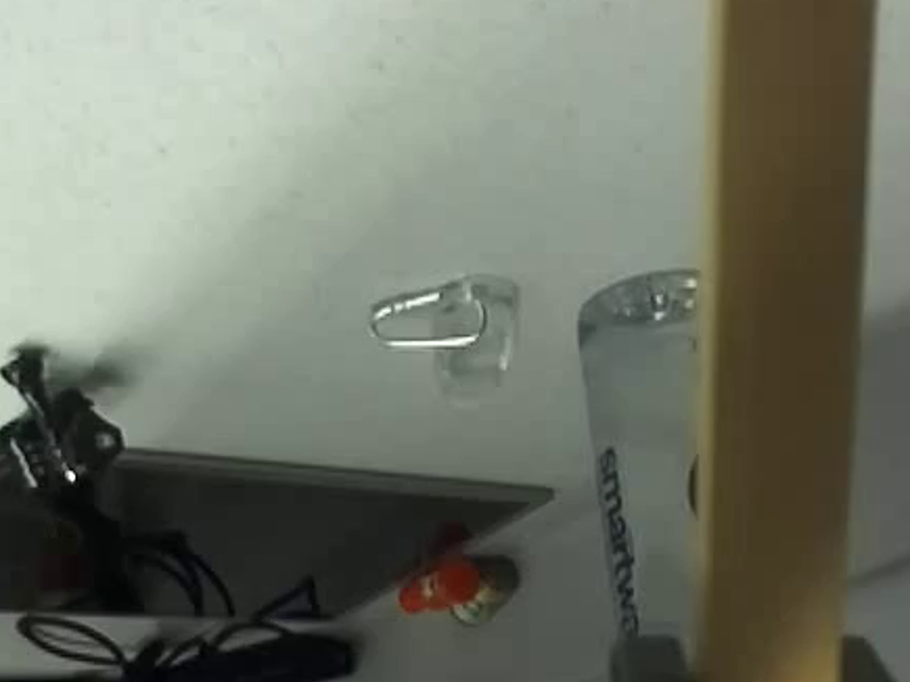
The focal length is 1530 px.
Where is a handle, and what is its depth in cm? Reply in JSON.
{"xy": [791, 266], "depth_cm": 14.0}
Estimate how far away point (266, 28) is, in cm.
47.8
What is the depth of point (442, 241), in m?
0.62
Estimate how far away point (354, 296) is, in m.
0.66
